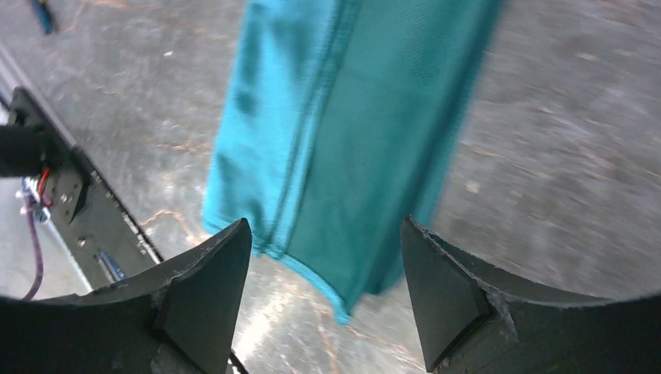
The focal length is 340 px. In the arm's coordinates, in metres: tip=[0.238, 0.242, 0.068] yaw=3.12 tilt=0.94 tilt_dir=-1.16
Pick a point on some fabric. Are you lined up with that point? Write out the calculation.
Fabric: at (356, 69)
Where the gripper would land if lowered straight down: (373, 211)
Error right in the picture ≈ -0.013 m
Error up in the picture ≈ 0.084 m
Picture right, in the arm's axes = (cos(yaw), sin(yaw)) = (cos(3.12), sin(3.12)) = (-1.000, 0.022)
Picture up, in the arm's axes = (-sin(yaw), cos(yaw)) = (-0.022, -1.000)
Move = error right × picture right + error up × picture up = -0.013 × (-1.000, 0.022) + 0.084 × (-0.022, -1.000) = (0.011, -0.084) m
Goal = tip + move = (0.238, 0.242) + (0.011, -0.084) = (0.249, 0.158) m
Length of the move = √(0.011² + (-0.084)²) = 0.085 m
Lined up (within 0.02 m)? 0.085 ≥ 0.02, so no
